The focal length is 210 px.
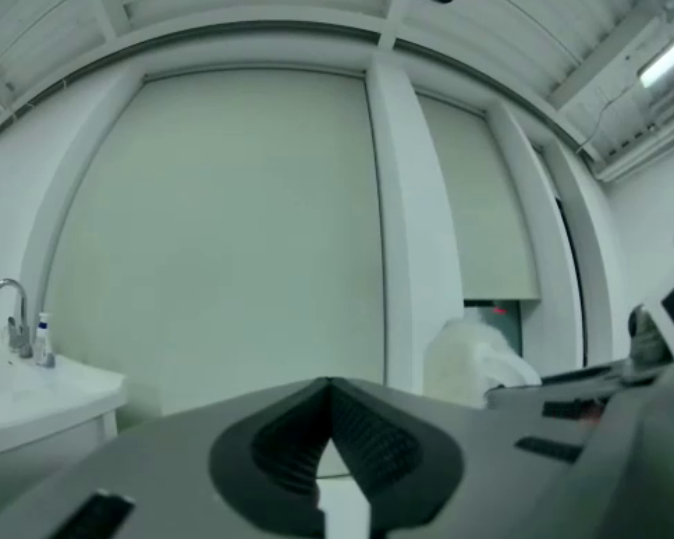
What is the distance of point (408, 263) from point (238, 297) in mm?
556

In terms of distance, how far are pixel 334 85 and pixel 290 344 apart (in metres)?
1.390

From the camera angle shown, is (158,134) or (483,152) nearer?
(158,134)

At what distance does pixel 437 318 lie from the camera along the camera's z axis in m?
0.630

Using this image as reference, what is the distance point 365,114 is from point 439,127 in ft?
1.755

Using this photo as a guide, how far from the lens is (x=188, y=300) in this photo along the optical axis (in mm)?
591

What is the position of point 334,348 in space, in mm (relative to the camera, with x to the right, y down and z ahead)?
(-7, 271, 687)

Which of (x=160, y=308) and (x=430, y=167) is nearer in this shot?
(x=160, y=308)

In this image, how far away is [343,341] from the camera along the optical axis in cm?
70.1

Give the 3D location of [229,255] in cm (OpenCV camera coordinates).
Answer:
(-36.7, -4.9, 66.5)

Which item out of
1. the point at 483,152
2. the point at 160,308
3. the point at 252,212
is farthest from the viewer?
the point at 483,152

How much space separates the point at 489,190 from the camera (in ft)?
3.571

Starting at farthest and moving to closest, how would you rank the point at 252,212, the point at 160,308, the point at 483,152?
the point at 483,152 > the point at 252,212 > the point at 160,308

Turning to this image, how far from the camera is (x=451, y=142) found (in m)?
1.119

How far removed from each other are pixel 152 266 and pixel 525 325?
1882 mm

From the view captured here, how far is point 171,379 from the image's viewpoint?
50.5 cm

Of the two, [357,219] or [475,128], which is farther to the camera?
[475,128]

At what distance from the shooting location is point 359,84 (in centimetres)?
106.5

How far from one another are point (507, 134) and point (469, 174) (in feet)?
1.954

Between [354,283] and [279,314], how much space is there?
0.931ft

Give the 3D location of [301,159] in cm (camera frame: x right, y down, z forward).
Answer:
(-14.8, -46.3, 81.8)

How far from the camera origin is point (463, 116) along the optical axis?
1260 mm

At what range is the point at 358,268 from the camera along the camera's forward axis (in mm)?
766
